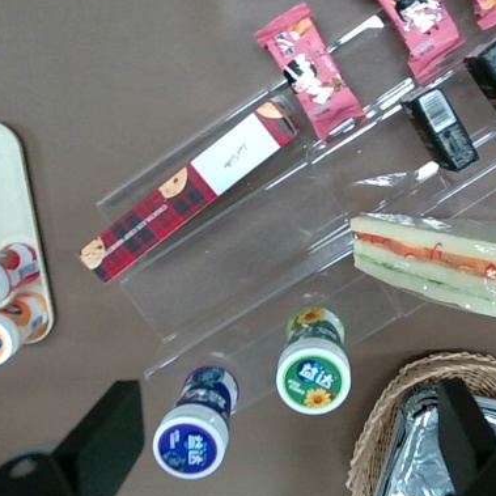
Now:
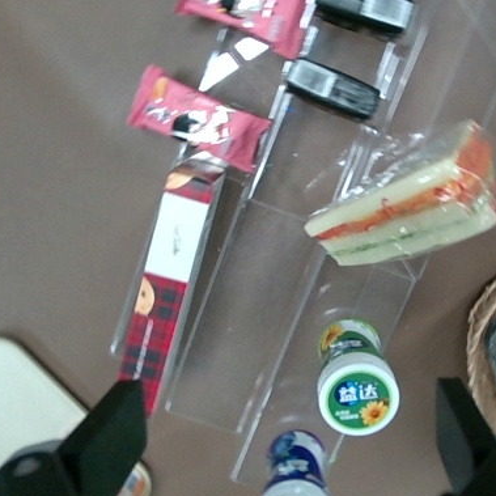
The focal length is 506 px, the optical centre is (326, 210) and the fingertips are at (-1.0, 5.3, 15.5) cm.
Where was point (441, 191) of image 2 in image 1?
[493, 269]
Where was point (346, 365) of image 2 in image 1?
[323, 349]
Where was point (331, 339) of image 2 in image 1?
[310, 319]
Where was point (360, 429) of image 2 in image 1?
[298, 405]
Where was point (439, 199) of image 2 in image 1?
[486, 273]
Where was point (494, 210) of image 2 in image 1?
out of view
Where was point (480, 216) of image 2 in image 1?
out of view
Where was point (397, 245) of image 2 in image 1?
[422, 283]
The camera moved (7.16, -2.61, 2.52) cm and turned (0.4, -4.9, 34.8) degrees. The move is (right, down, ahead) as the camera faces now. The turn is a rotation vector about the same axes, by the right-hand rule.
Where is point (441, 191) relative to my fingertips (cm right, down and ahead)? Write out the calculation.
In image 1: (493, 269)
Lens distortion: small
Without the rotation = (493, 269) rotated by (-0.4, 4.9, -34.8) degrees = (545, 152)
Parallax in x = 545 − 441 = 104 px
Pixels from centre = 545 − 326 = 219 px
Depth = (focal length × move right − pixels from centre × move ahead) ÷ parallax = (506 × 7.16 − 219 × 2.52) ÷ 104 = (3622.96 − 551.88) ÷ 104 = 3071.08 ÷ 104 = 29.5 cm
Right of the camera = (x − centre x) × depth ÷ focal length = (441 − 326) × 29.5 ÷ 506 = 6.7 cm
Down from the camera = (y − centre y) × depth ÷ focal length = (191 − 210) × 29.5 ÷ 506 = -1.1 cm
From the fingertips = (right, down, depth) − fingertips = (6.7, -1.1, 29.5) − (-1.0, 5.3, 15.5) = (7.7, -6.4, 14.0) cm
Is that point where the fingertips would close? no
